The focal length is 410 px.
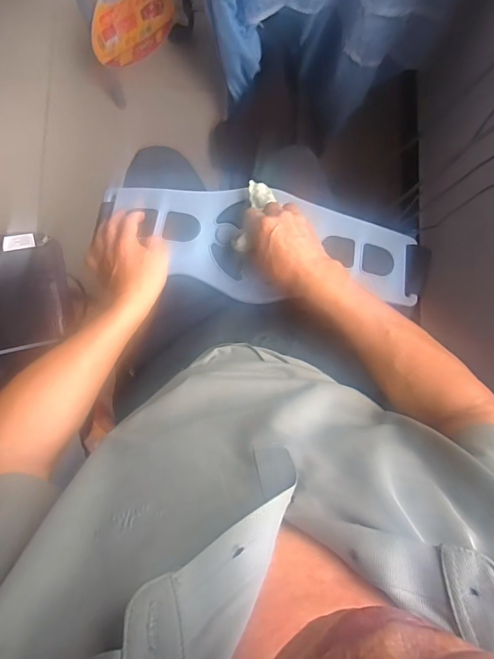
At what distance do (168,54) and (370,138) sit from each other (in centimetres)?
64.7

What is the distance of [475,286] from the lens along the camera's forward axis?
0.797m

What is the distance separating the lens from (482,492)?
291 mm

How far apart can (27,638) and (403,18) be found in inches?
38.95

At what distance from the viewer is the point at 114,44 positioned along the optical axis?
0.982 metres

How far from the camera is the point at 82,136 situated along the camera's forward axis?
1.212 m

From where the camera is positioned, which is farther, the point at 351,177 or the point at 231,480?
the point at 351,177

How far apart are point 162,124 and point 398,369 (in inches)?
44.38

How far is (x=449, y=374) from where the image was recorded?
0.405 m

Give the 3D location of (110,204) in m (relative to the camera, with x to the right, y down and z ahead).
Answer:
(-0.196, -0.181, 0.598)

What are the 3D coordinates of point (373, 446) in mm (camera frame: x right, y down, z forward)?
(99, 92, 325)

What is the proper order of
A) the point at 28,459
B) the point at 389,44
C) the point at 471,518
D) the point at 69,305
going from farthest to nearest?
1. the point at 389,44
2. the point at 69,305
3. the point at 28,459
4. the point at 471,518

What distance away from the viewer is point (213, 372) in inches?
17.10

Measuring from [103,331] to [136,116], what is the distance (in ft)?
3.255

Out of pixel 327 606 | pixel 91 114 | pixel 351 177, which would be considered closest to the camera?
pixel 327 606

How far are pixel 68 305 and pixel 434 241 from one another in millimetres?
725

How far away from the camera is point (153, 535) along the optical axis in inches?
9.67

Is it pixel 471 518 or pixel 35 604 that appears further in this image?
pixel 471 518

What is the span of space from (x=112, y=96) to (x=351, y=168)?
773 mm

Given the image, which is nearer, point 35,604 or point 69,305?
point 35,604

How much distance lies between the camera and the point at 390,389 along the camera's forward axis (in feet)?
1.446

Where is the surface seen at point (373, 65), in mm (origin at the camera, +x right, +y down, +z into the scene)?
(260, -542, 852)

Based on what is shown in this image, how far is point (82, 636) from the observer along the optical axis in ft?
0.659
